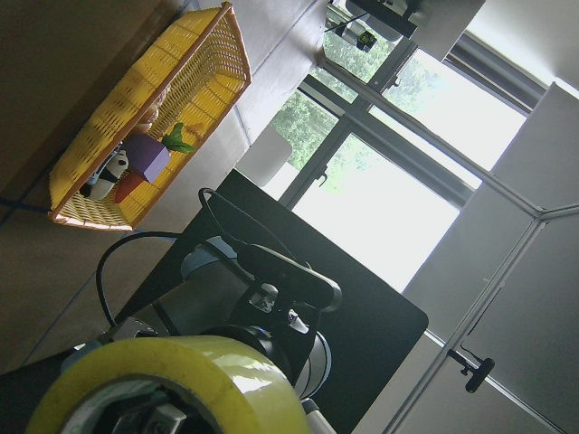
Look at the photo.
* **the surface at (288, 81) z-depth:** 134.5 centimetres
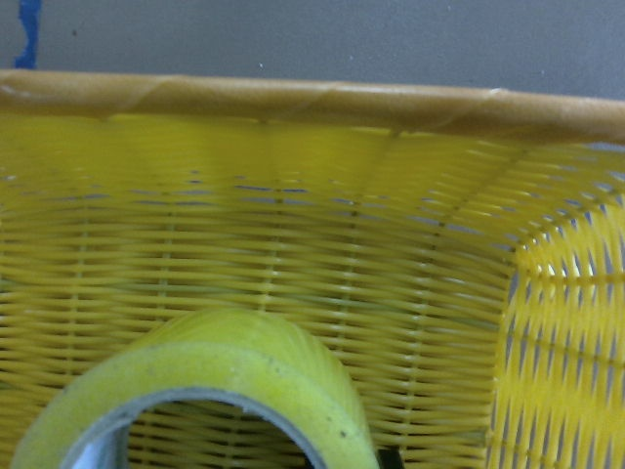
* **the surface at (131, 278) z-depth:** 18.2 centimetres
